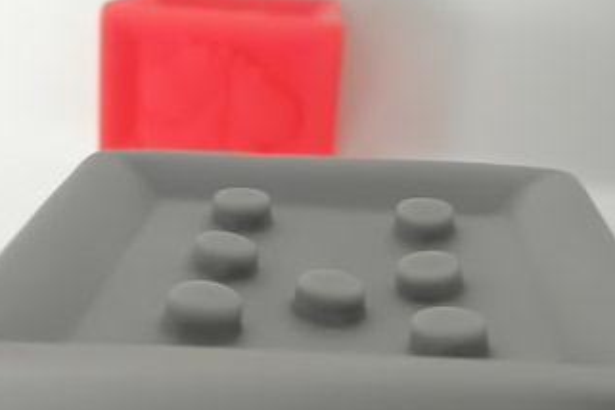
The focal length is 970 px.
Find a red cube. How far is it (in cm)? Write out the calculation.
Pixel: (205, 68)
Edges: (102, 64), (337, 73)
Size in pixels = √((337 - 102)² + (73 - 64)²) = 235 px
Real size ≈ 5.3 cm
Distance = focal length × real size / size in pixels = 970 × 5.3 / 235 = 21.9 cm
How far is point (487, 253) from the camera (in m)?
0.09
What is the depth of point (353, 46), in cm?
26.8
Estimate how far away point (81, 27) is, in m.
0.27
